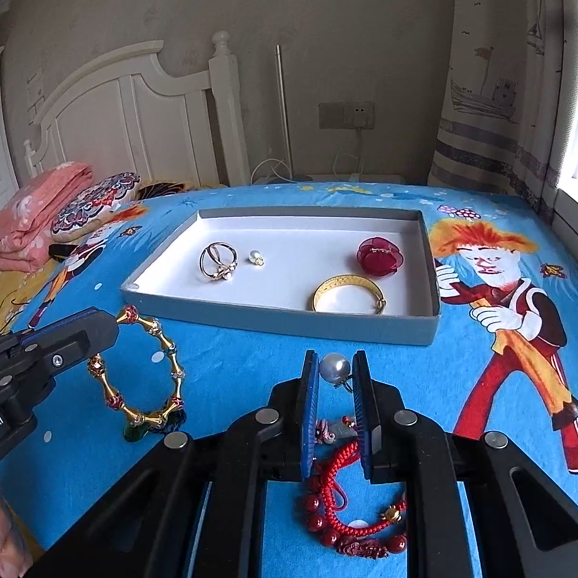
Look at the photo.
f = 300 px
Does the dark red gauze flower brooch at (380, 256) miss out on being the more distant of it and the red stone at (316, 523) from the lens? Format: JSON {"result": "no"}
In a re-render with exponential distance fog, which would show weaker contrast, the dark red gauze flower brooch or the red stone? Format: JSON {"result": "the dark red gauze flower brooch"}
To find the dark red gauze flower brooch in a copy of this photo flipped top-to-bottom, should you look on the right or left? Format: JSON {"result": "right"}
After flipping this image so left swaps with right, is the dark red gauze flower brooch on the left or right? Format: JSON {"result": "left"}
